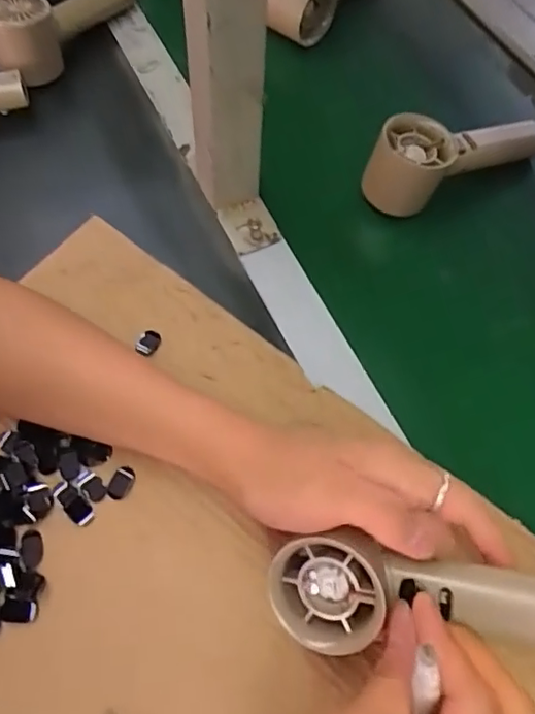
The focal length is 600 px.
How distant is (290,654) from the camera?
1.107ft

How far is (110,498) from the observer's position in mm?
372

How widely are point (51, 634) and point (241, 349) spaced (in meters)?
0.21

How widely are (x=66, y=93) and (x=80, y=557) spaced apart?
1.312 feet

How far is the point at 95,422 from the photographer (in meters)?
0.35

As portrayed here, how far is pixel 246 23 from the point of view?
31.4cm

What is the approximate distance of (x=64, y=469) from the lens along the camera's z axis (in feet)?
1.23

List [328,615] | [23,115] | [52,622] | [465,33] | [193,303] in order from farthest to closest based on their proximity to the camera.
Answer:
[465,33]
[23,115]
[193,303]
[52,622]
[328,615]

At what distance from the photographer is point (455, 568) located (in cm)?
29.6

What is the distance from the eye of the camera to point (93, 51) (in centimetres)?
54.4

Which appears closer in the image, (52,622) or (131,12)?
(52,622)

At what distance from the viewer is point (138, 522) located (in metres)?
0.37

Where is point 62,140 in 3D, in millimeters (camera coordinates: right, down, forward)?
(-177, -187, 502)

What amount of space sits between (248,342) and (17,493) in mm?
177

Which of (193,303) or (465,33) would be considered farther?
(465,33)

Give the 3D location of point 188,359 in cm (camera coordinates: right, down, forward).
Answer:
(-5.5, 0.1, 41.3)

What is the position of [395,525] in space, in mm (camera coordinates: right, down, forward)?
(58, 77, 280)

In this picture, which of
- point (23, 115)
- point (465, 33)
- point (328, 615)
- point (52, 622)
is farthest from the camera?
point (465, 33)

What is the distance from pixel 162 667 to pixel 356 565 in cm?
12.4

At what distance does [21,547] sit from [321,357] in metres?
0.26

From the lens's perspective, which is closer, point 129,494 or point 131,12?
point 129,494

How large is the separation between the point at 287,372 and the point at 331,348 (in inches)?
3.66

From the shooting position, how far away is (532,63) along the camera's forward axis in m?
0.56
